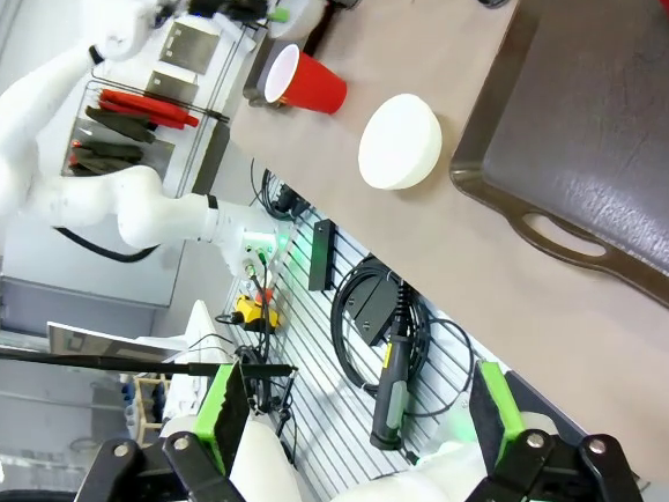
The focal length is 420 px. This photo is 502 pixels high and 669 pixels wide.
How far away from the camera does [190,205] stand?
92.1cm

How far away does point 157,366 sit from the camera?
612 mm

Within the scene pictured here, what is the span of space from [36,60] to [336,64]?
3.947 m

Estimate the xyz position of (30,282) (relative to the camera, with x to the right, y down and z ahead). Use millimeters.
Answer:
(-3101, 315, 3486)

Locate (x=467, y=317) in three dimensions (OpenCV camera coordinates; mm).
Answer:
(131, 66, 397)

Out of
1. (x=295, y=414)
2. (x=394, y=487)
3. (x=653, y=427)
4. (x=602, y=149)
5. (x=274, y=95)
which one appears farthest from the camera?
(x=295, y=414)

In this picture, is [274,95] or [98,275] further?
[98,275]

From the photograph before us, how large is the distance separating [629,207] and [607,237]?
3.1 cm

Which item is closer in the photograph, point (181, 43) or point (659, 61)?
point (659, 61)

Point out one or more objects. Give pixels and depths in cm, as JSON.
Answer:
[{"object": "red cup", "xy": [307, 82], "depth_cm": 59.6}]

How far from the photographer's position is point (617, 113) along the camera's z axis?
0.954ft

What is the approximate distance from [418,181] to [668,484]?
0.384m

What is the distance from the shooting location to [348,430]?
0.719 metres

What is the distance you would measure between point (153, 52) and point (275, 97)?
3711mm

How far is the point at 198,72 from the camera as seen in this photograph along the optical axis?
377.1 cm

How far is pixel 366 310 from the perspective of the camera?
2.357 ft

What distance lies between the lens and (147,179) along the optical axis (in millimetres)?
856

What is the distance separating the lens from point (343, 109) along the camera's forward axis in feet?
2.128
